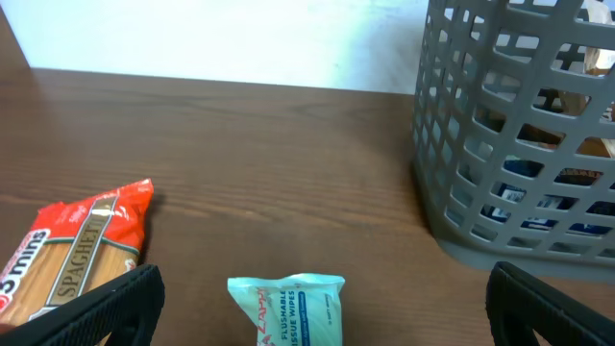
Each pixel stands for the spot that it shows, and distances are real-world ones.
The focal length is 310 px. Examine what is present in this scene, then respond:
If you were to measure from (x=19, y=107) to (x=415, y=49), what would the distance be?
63.6 centimetres

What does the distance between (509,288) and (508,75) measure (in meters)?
0.15

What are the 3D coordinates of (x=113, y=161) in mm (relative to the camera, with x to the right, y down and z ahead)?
(-236, -13, 373)

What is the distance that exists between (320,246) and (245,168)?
0.14m

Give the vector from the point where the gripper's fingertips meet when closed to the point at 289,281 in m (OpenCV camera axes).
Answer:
(-0.014, 0.043, 0.127)

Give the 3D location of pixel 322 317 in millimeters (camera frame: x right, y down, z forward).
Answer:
(8, 93, 201)

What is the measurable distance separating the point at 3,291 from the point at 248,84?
46.3 centimetres

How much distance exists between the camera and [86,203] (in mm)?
262

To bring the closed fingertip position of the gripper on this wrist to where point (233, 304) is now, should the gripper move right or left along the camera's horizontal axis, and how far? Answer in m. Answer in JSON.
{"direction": "left", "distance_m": 0.057}

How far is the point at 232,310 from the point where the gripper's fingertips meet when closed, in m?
0.17

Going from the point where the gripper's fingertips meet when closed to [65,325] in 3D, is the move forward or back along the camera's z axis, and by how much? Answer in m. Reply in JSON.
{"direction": "back", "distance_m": 0.039}

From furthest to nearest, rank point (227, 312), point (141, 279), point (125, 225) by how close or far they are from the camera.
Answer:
1. point (125, 225)
2. point (227, 312)
3. point (141, 279)

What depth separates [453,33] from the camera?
0.25m

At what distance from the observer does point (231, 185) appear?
13.82 inches

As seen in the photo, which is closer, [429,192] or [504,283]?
[504,283]

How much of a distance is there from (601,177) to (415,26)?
0.40m

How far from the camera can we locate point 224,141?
0.42m

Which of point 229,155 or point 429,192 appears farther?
point 229,155

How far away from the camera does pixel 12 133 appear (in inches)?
16.14

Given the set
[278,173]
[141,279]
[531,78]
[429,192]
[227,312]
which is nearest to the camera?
[141,279]

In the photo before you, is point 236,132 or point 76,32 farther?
point 76,32

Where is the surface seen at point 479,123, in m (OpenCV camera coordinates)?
(0.118, -0.035, 0.218)

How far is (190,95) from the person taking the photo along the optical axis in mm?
531

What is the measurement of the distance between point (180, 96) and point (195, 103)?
39 mm

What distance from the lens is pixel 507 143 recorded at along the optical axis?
8.07 inches

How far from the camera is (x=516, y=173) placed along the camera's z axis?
0.703ft

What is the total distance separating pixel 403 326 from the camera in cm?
23.2
